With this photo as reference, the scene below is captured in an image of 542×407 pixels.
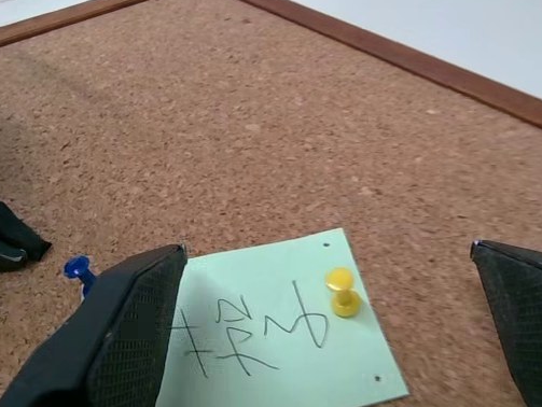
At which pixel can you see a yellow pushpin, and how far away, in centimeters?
(341,293), 10.3 centimeters

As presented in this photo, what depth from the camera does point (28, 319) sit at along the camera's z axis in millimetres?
111

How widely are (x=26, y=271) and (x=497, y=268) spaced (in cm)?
12.3

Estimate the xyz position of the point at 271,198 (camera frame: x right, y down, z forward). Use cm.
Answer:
(0.0, -0.1, 14.0)

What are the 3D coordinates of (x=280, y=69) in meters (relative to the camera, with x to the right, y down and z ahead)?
(0.005, -0.062, 0.200)

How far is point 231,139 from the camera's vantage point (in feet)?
0.535

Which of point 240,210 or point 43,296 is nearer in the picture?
point 43,296

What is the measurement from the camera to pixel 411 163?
0.496ft

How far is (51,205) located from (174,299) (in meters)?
0.072

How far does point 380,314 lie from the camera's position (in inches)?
4.28

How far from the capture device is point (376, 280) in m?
0.116

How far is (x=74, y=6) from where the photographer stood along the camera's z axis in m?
0.252

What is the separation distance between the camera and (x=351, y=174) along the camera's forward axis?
0.147 meters

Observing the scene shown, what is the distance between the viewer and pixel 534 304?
0.247 feet

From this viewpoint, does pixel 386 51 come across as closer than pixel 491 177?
No

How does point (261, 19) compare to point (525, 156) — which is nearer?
point (525, 156)

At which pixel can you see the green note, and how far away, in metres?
(272, 359), 0.101 metres

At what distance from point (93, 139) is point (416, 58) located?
0.150m
